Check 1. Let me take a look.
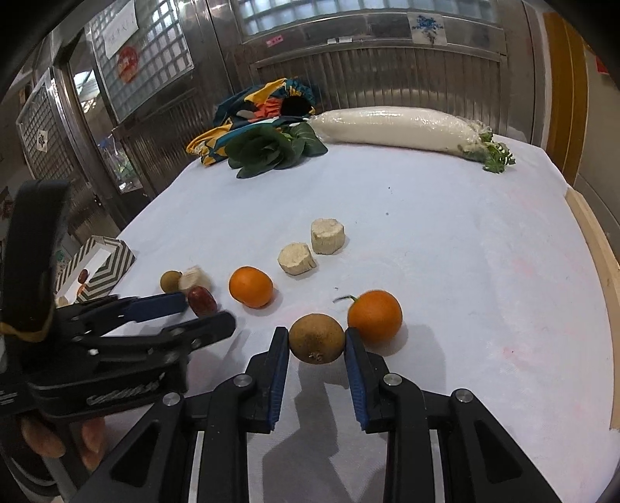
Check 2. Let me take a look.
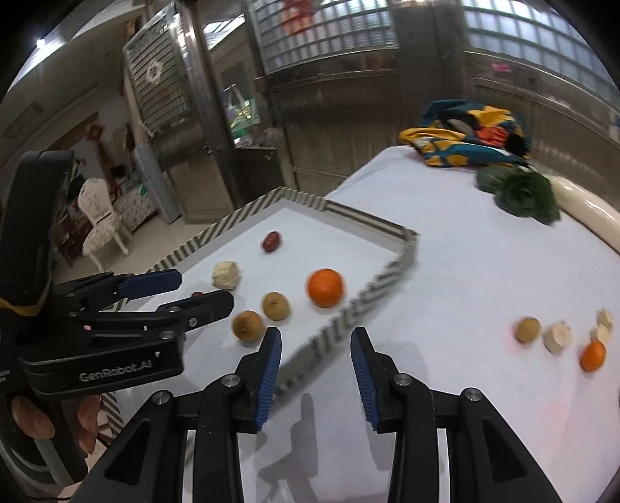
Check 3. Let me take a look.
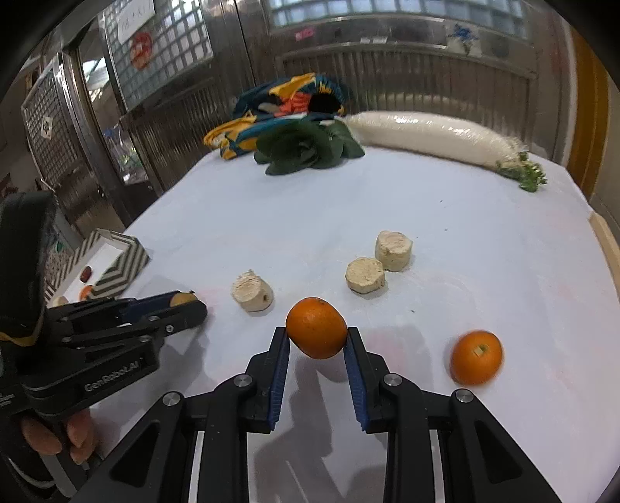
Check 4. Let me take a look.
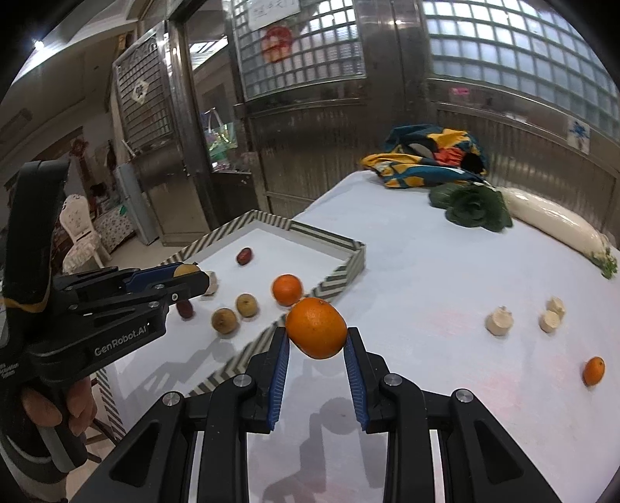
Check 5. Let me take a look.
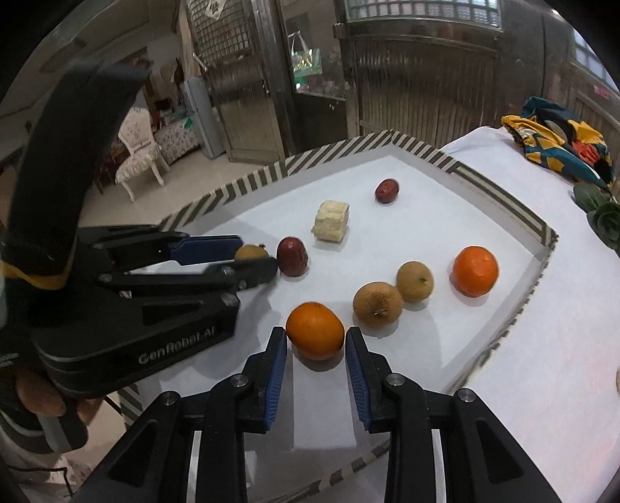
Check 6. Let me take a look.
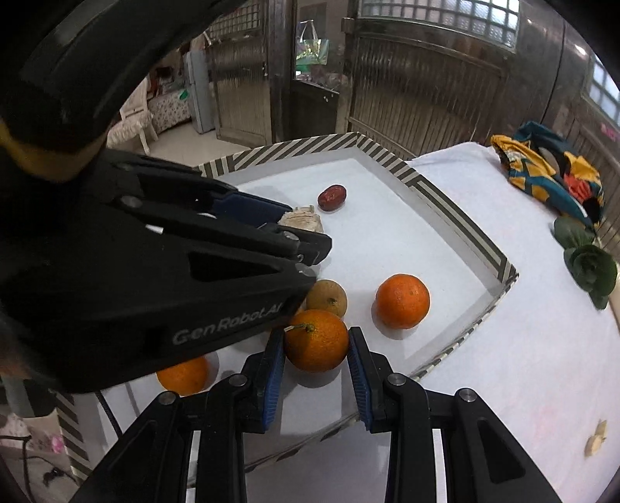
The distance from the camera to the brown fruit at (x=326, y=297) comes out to 13.1 centimeters.
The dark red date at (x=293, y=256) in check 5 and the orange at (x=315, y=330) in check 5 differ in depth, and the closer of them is the orange.
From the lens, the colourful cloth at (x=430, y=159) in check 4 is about 45.7 centimeters away.
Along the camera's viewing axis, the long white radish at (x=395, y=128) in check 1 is 30.0 centimeters out.
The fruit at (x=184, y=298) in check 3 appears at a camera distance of 16.6 centimeters.
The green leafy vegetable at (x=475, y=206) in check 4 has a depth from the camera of 35.5 centimeters.
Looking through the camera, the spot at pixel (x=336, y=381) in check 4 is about 18.9 centimeters away.
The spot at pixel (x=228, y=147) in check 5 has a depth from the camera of 205.5 centimeters.
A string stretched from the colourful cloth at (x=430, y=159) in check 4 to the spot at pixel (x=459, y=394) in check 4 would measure 54.7 centimeters.
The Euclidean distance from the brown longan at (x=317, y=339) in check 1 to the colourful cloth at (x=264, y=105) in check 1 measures 58.1 centimeters.
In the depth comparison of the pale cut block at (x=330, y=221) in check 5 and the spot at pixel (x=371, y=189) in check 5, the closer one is the pale cut block at (x=330, y=221) in check 5.
